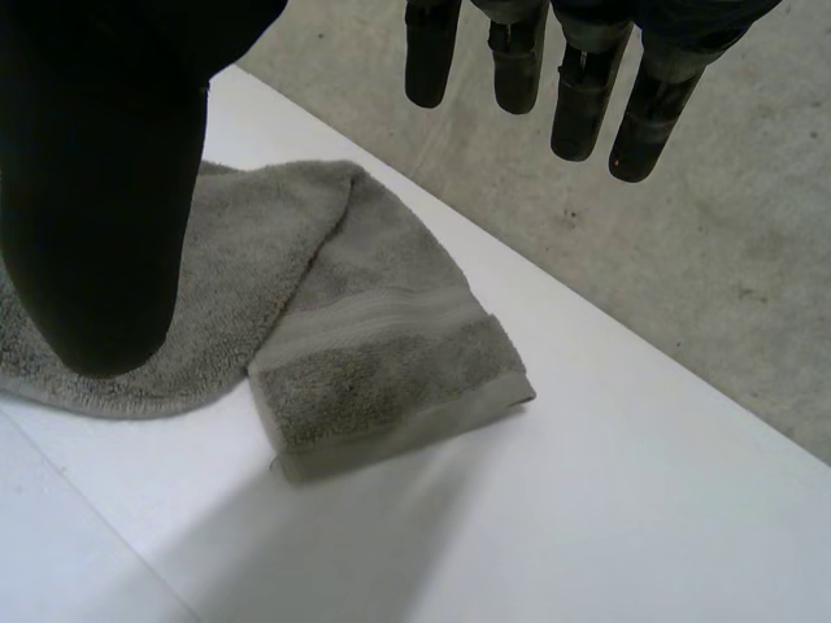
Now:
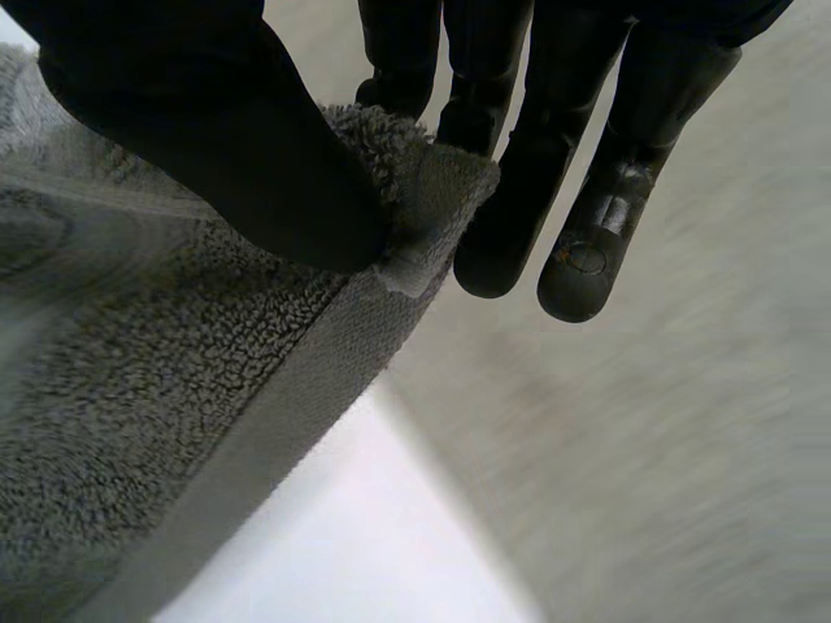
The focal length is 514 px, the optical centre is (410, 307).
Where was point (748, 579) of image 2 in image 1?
out of view
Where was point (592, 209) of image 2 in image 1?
moved
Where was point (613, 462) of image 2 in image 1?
out of view
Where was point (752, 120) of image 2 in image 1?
out of view
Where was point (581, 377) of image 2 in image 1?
[830, 198]
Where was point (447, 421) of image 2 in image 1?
[686, 299]
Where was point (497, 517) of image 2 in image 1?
[775, 378]
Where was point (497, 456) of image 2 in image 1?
[755, 315]
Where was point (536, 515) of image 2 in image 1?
[823, 363]
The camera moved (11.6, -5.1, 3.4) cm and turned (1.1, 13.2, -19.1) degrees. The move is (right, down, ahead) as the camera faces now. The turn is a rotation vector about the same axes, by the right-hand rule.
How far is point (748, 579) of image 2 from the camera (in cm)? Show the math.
Same point in image 1: out of view, so can't triangulate
Depth ≈ 51.1 cm
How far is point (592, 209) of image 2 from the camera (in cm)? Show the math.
Same point in image 1: it moved, so can't triangulate
Depth ≈ 12.1 cm
